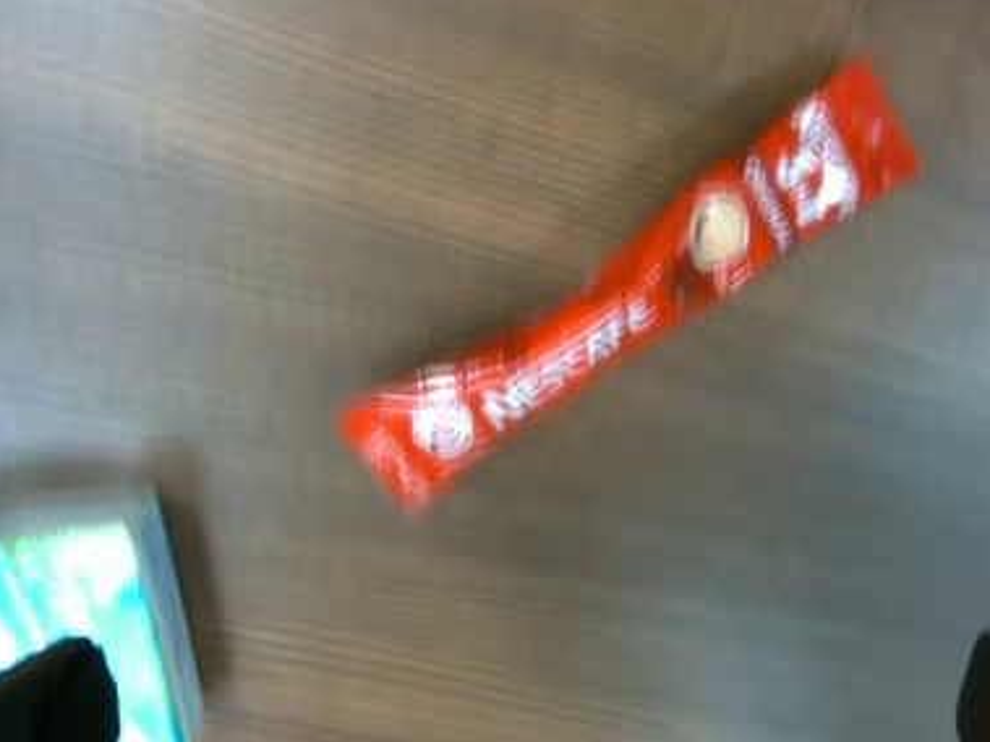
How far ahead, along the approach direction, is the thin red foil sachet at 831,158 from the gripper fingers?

13.5 cm

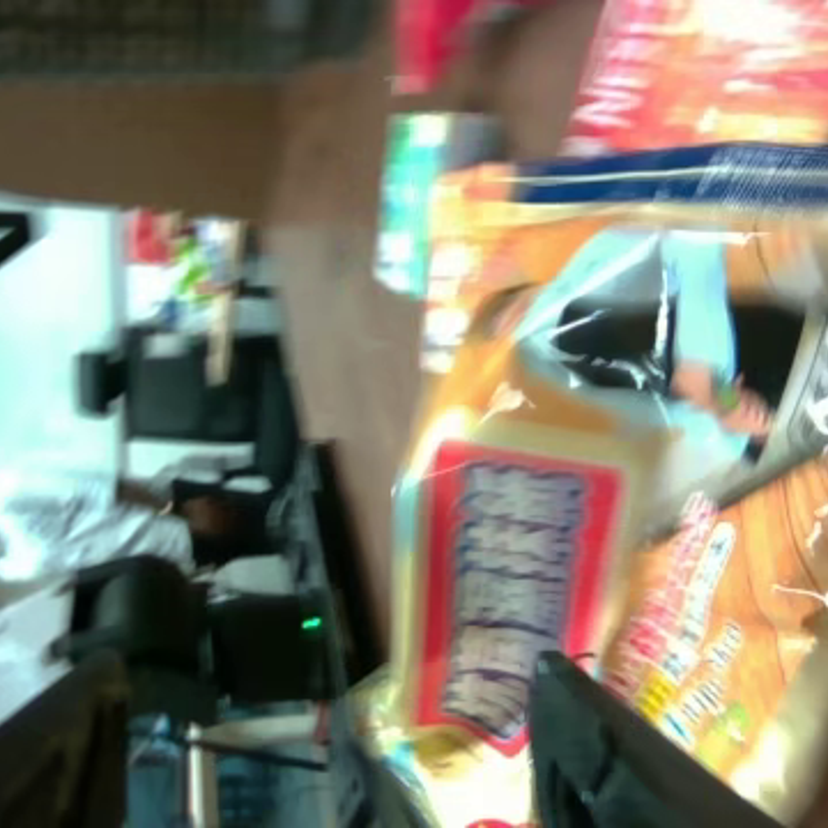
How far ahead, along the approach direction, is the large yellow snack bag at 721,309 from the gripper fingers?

5.2 cm

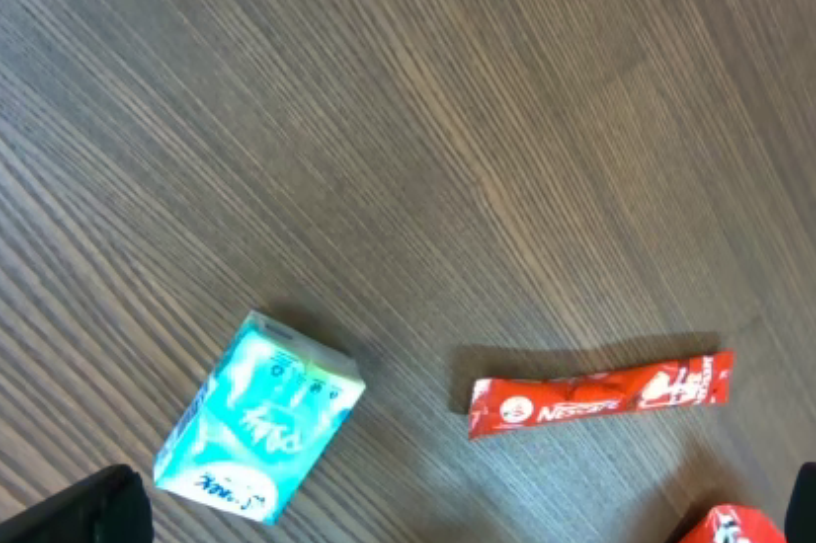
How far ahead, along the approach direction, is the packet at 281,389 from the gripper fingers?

12.9 cm

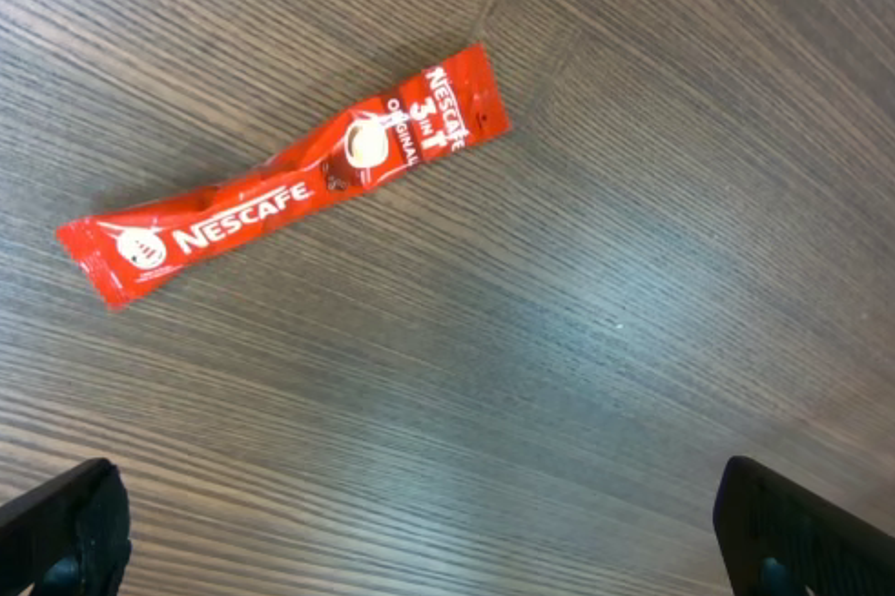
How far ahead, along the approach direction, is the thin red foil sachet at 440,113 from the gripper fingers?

14.0 cm

